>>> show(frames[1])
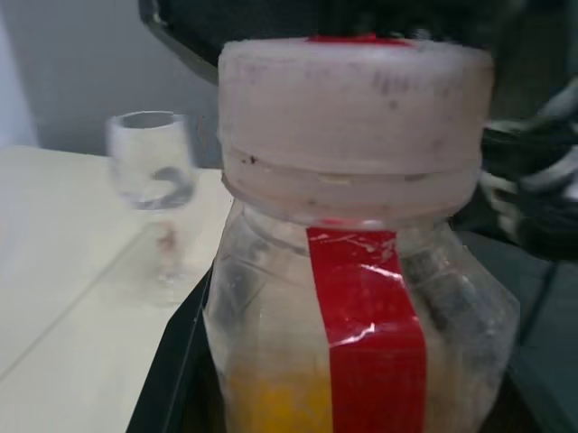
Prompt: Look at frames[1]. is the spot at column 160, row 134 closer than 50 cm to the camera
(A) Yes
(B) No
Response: (A) Yes

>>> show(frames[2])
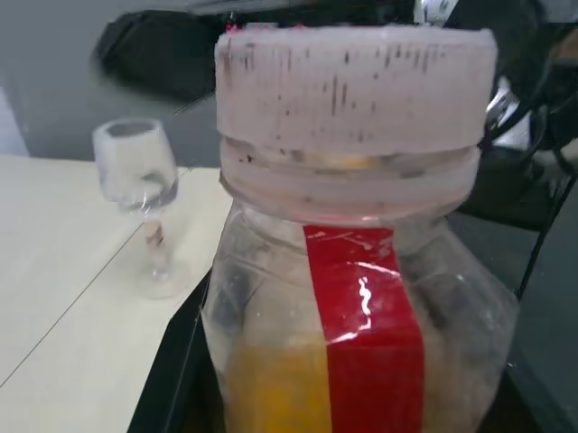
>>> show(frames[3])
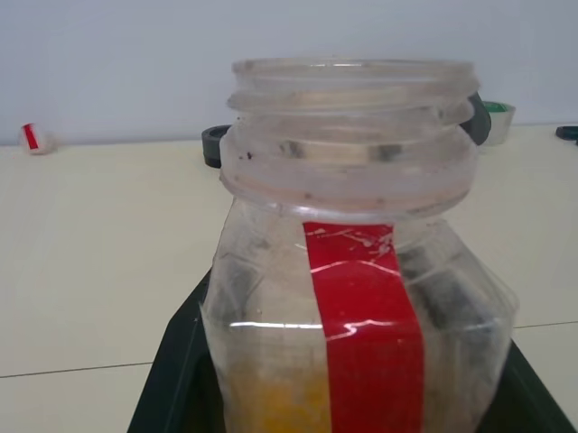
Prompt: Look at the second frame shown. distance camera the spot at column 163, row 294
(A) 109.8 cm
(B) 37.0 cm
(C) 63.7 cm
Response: (B) 37.0 cm

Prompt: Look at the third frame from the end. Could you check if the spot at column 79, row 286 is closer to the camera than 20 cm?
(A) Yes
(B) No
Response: (B) No

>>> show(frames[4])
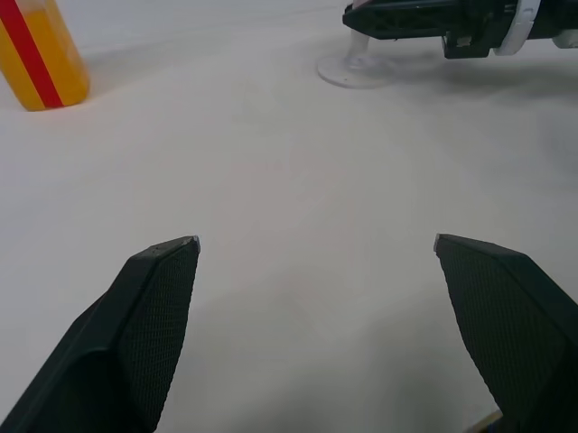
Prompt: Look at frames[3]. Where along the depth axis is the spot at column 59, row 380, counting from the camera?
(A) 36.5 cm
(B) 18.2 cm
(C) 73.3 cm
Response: (B) 18.2 cm

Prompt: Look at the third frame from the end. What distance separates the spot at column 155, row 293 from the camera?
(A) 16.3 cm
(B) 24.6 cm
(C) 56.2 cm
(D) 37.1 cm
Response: (D) 37.1 cm

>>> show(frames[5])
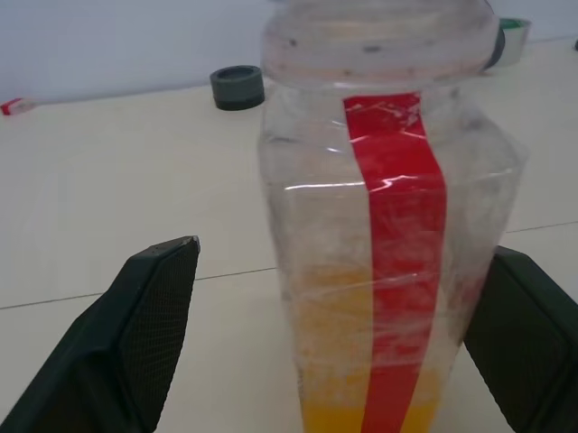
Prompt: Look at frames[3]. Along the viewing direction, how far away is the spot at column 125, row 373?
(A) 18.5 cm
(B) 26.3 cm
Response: (A) 18.5 cm

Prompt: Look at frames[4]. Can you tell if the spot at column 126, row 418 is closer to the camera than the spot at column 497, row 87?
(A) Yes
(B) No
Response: (A) Yes

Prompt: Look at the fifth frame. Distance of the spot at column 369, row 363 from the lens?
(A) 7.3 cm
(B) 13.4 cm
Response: (A) 7.3 cm

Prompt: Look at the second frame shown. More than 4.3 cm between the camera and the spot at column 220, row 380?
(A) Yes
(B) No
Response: (A) Yes

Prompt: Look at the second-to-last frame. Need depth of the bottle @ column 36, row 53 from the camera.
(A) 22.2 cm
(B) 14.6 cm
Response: (A) 22.2 cm

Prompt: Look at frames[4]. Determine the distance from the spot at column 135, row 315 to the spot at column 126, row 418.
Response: 1.8 cm.

